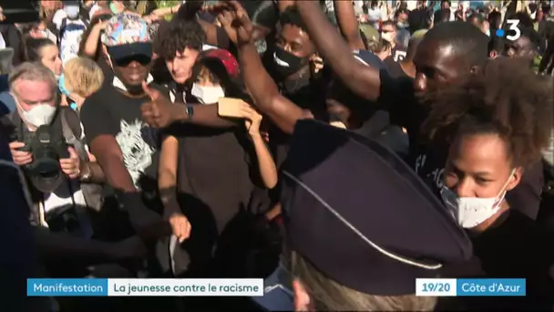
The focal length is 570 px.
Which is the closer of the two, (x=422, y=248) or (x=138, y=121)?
(x=422, y=248)

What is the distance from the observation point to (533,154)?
134 cm

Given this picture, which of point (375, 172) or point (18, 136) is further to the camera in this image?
point (18, 136)

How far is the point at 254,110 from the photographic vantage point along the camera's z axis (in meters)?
1.70

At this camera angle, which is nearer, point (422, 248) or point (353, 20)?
point (422, 248)

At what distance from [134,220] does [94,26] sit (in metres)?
0.71

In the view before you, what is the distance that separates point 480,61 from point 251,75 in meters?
0.61

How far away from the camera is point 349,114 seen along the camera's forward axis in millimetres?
1620

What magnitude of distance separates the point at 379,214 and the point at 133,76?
43.7 inches

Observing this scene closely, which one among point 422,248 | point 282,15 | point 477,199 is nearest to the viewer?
point 422,248

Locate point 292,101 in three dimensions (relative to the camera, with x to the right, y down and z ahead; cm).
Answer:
(5, -16, 169)

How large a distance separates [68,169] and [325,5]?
3.12ft

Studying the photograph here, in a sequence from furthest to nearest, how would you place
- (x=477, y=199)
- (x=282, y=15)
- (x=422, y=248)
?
(x=282, y=15)
(x=477, y=199)
(x=422, y=248)

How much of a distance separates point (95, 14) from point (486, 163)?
1498 millimetres

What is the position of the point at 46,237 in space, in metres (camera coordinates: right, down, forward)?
(-0.72, 0.25, 1.77)

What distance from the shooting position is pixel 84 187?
6.12ft

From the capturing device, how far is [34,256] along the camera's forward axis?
1.38 m

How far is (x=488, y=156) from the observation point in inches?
51.4

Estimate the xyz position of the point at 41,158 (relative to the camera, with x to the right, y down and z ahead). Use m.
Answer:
(-0.74, 0.01, 1.77)

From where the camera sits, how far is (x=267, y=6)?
1707 mm

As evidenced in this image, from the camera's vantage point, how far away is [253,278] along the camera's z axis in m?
1.75

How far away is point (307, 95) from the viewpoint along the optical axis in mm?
1723

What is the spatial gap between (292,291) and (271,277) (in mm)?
458
